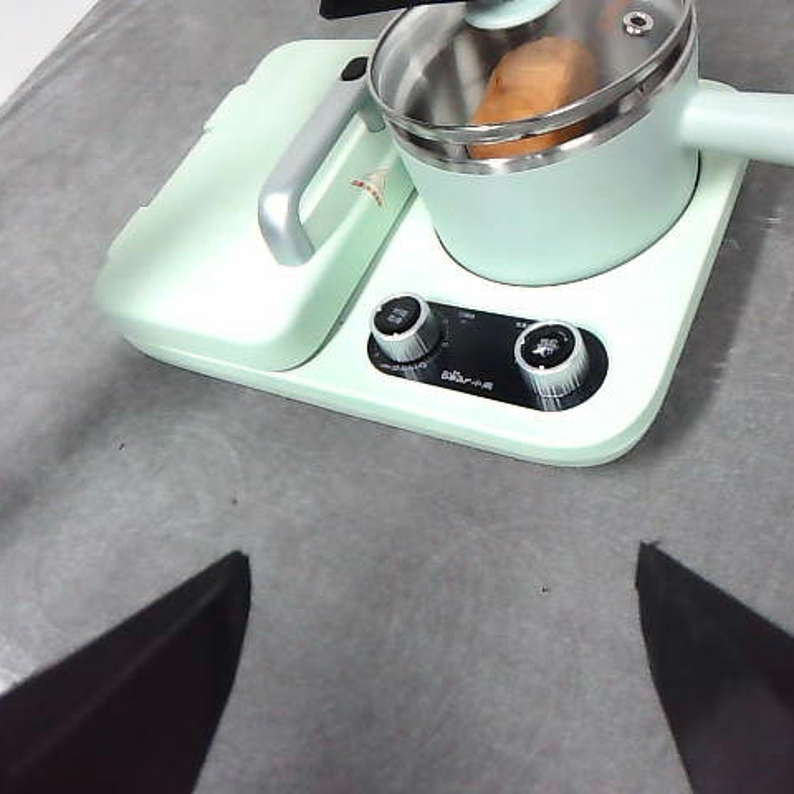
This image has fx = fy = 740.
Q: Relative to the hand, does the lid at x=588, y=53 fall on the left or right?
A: Right.
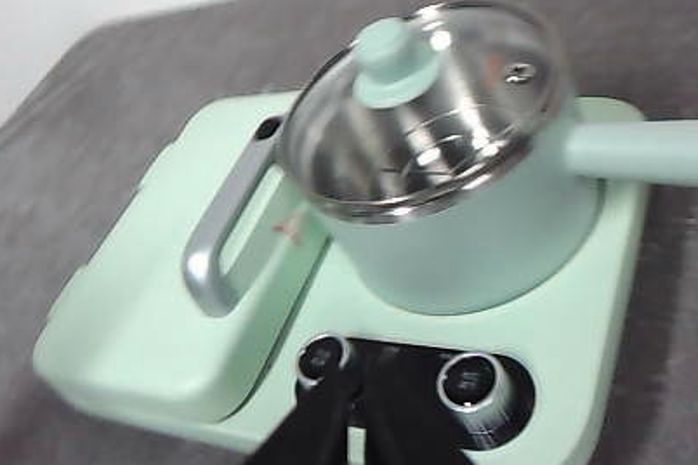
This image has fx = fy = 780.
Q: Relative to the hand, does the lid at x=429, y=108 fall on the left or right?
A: Right.
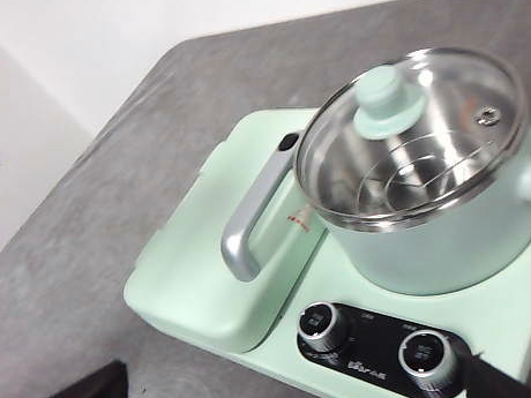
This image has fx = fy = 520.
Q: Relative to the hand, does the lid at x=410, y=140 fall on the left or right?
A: Right.
